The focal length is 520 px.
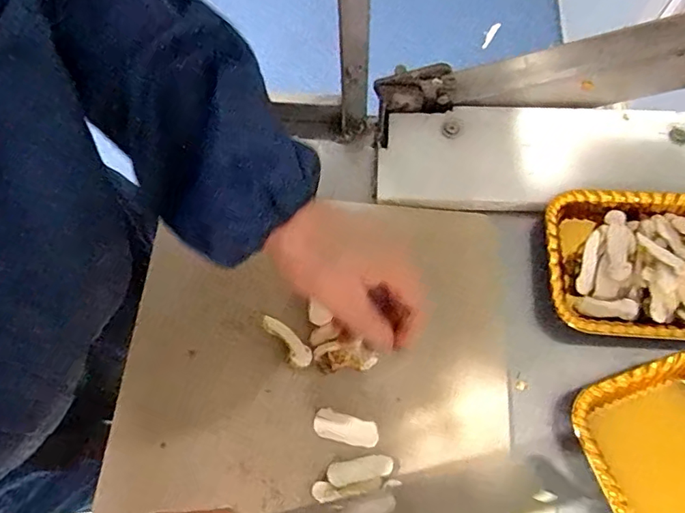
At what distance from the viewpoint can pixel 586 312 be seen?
0.421 m

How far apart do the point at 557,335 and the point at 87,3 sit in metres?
0.409

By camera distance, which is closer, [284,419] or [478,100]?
[284,419]

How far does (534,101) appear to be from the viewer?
1.587ft

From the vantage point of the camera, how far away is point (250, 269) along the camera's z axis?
0.404 metres

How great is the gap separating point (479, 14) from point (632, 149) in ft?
0.643

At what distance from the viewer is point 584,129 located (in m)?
0.474

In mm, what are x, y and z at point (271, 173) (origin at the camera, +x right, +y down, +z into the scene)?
(-39, -45, 284)

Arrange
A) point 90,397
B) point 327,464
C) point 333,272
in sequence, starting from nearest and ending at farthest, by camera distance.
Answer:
1. point 333,272
2. point 327,464
3. point 90,397

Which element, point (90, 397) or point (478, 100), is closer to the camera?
point (90, 397)

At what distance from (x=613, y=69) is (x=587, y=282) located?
0.185 m

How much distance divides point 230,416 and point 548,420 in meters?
0.242

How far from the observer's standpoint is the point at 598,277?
425mm

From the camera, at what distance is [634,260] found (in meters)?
0.417

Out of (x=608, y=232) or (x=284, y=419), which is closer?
(x=284, y=419)

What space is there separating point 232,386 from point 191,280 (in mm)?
87

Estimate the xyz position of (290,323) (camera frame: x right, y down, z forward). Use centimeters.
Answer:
(-4.0, 5.2, 40.0)

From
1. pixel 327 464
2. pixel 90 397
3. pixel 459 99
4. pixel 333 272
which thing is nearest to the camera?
pixel 333 272

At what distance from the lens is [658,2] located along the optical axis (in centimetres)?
40.9

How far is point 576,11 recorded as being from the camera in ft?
1.517

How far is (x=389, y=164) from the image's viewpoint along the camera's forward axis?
471 mm

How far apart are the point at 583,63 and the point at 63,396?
1.483 ft

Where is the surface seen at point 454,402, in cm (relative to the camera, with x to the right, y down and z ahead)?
(8.5, 11.1, 39.3)
